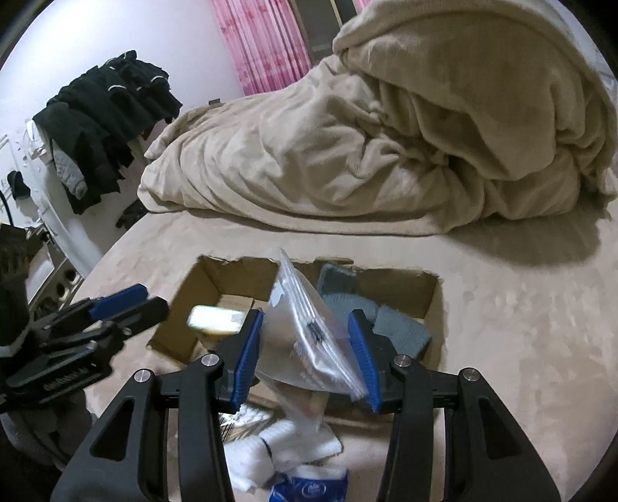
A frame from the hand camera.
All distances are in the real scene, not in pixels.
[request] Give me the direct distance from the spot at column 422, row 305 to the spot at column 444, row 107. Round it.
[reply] 21 cm
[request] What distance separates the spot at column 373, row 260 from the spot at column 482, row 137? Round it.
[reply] 21 cm
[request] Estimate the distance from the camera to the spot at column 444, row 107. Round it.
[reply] 19 cm
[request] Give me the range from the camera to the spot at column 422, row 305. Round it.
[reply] 20 cm
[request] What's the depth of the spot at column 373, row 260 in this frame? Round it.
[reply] 30 cm
